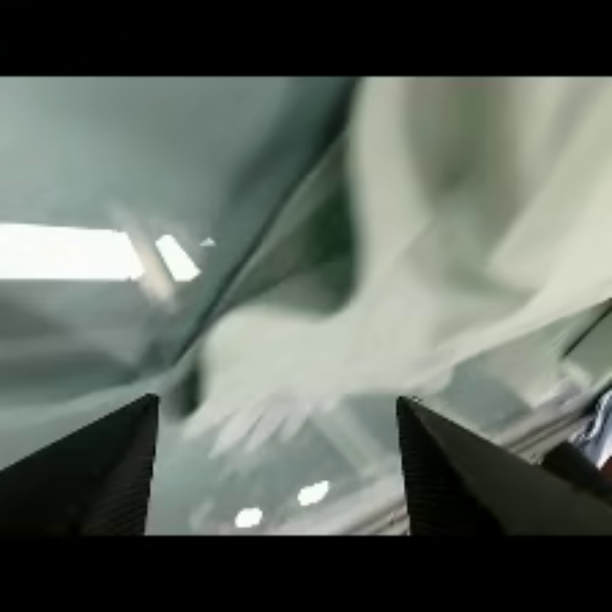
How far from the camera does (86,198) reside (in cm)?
13.5

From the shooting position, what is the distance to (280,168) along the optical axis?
0.161 meters

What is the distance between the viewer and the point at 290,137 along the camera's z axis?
156 millimetres

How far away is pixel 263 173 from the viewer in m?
0.159

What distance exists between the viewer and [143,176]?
140 mm

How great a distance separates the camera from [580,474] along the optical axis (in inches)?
26.59

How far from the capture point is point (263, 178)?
0.160m

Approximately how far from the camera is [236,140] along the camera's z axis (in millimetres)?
148

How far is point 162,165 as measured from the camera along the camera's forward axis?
14.1 centimetres
